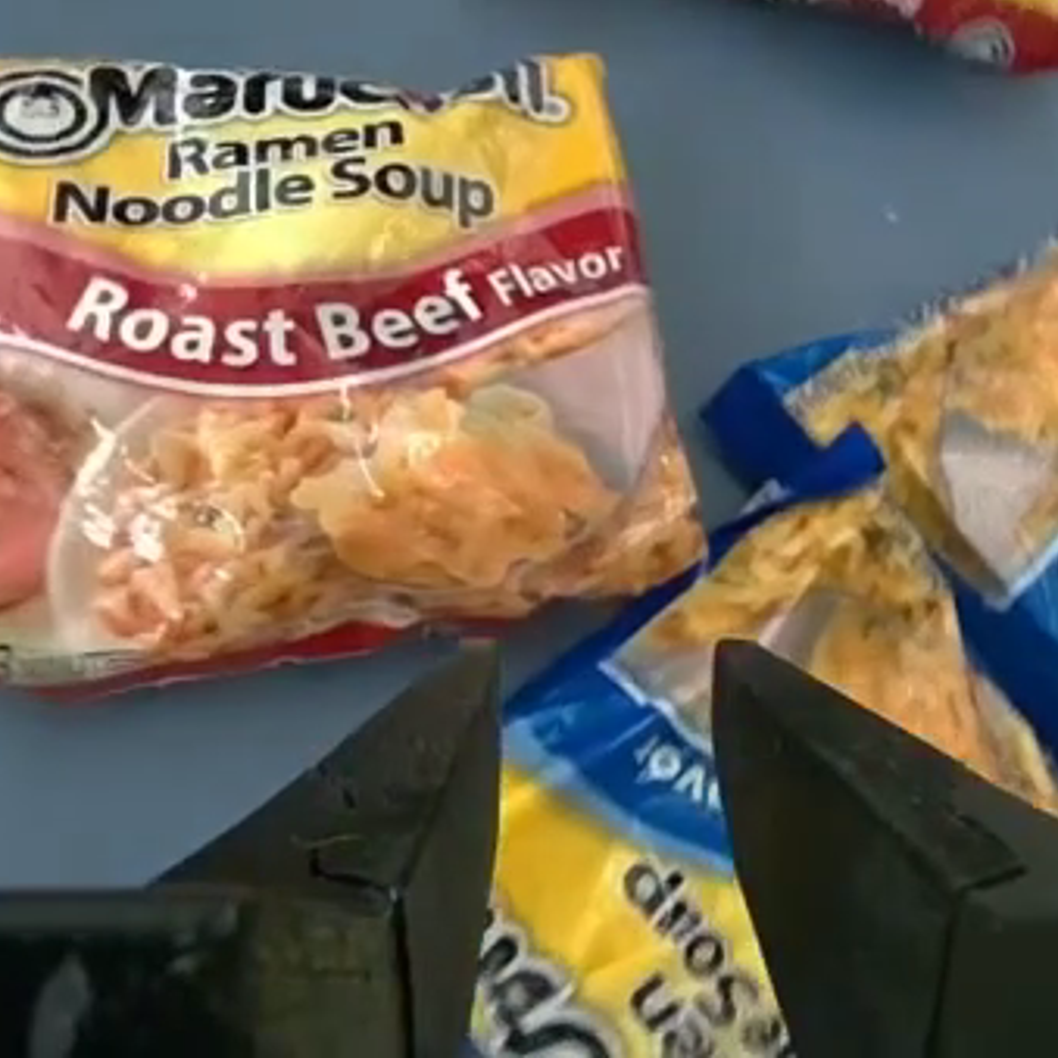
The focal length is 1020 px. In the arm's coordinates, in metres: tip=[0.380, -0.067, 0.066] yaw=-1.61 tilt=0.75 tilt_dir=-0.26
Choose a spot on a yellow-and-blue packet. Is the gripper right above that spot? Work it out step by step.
Yellow-and-blue packet: pixel (647, 841)
Where the gripper would land: (540, 734)
Gap right in the picture ≈ 0.015 m
Gap up in the picture ≈ -0.014 m
Picture right, in the arm's axes = (cos(yaw), sin(yaw)) = (cos(-1.61), sin(-1.61)) = (-0.039, -0.999)
Picture up, in the arm's axes = (-sin(yaw), cos(yaw)) = (0.999, -0.039)
Move = gap right × picture right + gap up × picture up = 0.015 × (-0.039, -0.999) + (-0.014) × (0.999, -0.039) = (-0.015, -0.014) m
Goal = tip + move = (0.380, -0.067) + (-0.015, -0.014) = (0.365, -0.081) m
Length of the move = √((-0.015)² + (-0.014)²) = 0.021 m
Lined up (within 0.02 m)? 0.021 ≥ 0.02, so no
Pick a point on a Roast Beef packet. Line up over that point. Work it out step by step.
Roast Beef packet: pixel (244, 357)
Where the gripper would land: (540, 734)
Gap right in the picture ≈ -0.044 m
Gap up in the picture ≈ 0.049 m
Picture right, in the arm's axes = (cos(yaw), sin(yaw)) = (cos(-1.61), sin(-1.61)) = (-0.039, -0.999)
Picture up, in the arm's axes = (-sin(yaw), cos(yaw)) = (0.999, -0.039)
Move = gap right × picture right + gap up × picture up = -0.044 × (-0.039, -0.999) + 0.049 × (0.999, -0.039) = (0.051, 0.042) m
Goal = tip + move = (0.380, -0.067) + (0.051, 0.042) = (0.431, -0.025) m
Length of the move = √(0.051² + 0.042²) = 0.066 m
Lined up before the move (within 0.02 m)? 0.066 ≥ 0.02, so no
